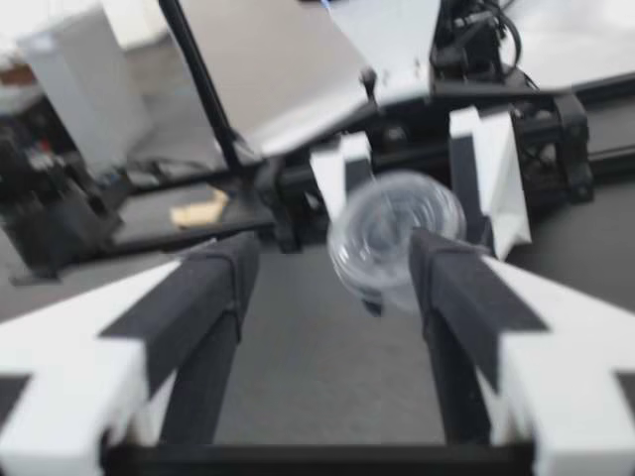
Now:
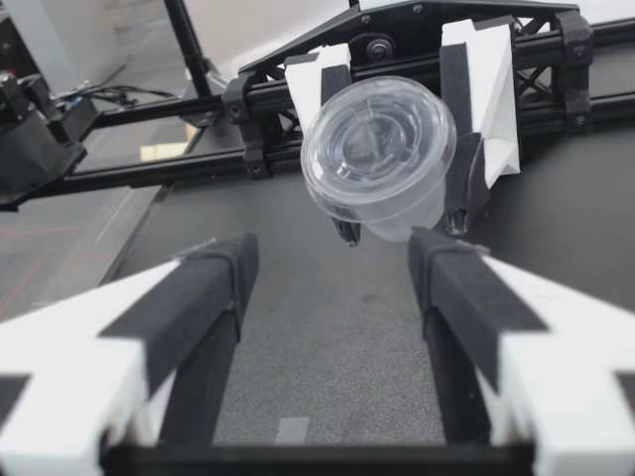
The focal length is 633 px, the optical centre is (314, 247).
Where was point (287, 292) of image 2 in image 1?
[317, 354]
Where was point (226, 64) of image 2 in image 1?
[253, 134]
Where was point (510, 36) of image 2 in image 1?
[512, 125]
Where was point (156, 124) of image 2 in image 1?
[187, 193]
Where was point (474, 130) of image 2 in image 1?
[483, 210]
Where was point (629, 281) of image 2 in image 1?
out of view
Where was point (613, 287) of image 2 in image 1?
hidden
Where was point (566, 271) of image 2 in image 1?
hidden
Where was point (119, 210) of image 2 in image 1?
hidden
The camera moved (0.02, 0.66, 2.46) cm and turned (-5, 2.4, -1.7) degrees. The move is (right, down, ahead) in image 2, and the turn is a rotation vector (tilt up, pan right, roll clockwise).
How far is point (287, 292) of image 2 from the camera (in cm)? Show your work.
Match in image 1: (317, 354)
Lens distortion: small
Without the rotation = (317, 354) rotated by (5, -2.4, 1.7) degrees = (288, 298)
Parallax in y = 298 - 292 = 6 px, too small to triangulate
Depth ≈ 49.2 cm
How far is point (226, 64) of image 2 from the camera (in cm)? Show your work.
Match in image 1: (253, 134)
Lens distortion: small
Without the rotation = (253, 134) rotated by (5, -2.4, 1.7) degrees = (229, 73)
Parallax in y = 73 - 64 = 9 px, too small to triangulate
Depth ≈ 85.7 cm
